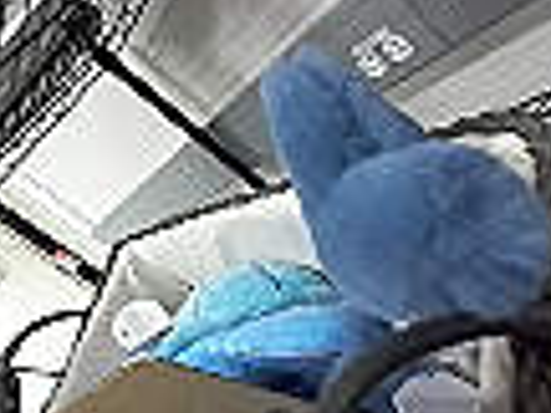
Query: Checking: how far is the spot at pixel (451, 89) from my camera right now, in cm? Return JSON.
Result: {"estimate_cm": 61.4}
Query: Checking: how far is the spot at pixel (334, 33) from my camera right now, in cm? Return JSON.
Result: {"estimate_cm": 56.3}
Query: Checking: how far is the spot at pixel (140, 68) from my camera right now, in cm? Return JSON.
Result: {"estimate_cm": 81.7}
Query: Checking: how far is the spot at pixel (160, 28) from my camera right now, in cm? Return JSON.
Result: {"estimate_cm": 72.5}
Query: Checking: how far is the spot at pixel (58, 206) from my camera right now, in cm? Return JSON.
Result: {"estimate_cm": 148.0}
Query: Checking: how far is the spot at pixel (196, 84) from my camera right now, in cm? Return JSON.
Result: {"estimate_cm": 79.1}
